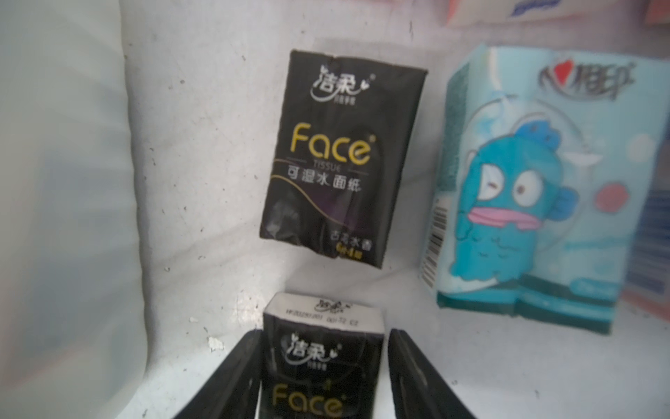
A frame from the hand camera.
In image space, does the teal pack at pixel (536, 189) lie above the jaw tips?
yes

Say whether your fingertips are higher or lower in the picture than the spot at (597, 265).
lower

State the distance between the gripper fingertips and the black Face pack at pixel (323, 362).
1.1 cm

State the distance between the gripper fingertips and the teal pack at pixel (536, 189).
8.5 cm

